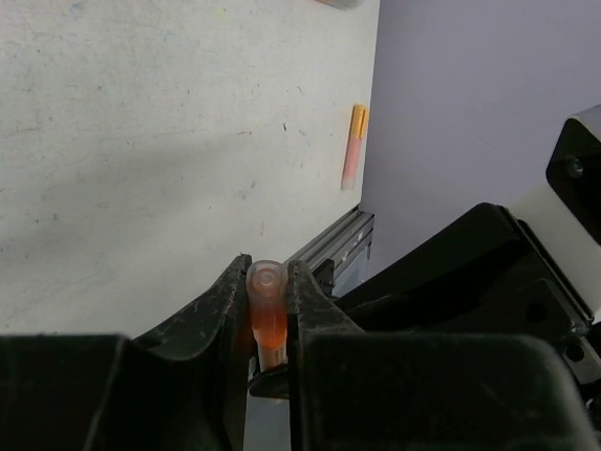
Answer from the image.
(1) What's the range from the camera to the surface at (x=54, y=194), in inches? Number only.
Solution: 8
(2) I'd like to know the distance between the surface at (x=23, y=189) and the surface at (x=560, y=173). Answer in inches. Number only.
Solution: 9
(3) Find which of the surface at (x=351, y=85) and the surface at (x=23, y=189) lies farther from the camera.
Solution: surface at (x=351, y=85)
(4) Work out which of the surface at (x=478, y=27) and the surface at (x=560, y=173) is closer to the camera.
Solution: surface at (x=560, y=173)
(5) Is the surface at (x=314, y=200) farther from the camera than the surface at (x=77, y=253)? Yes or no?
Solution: Yes
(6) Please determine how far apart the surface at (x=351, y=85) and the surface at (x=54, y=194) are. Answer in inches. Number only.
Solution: 17
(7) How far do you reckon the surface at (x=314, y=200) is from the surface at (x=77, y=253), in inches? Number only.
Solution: 13
